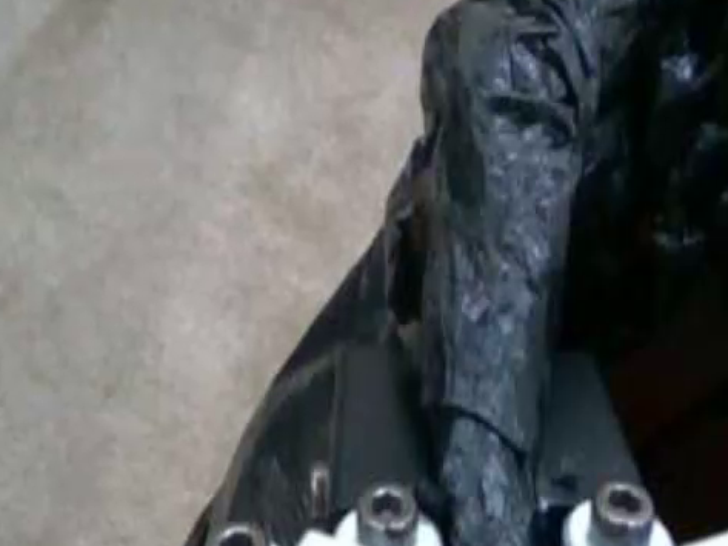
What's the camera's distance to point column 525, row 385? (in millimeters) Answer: ~97 mm
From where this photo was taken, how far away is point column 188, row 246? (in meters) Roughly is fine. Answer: ~0.64 m
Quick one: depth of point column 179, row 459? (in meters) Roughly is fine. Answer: ~0.52 m
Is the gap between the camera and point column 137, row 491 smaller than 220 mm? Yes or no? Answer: no
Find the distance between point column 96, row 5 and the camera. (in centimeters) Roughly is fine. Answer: ~80 cm
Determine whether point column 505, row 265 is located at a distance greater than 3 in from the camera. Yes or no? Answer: yes
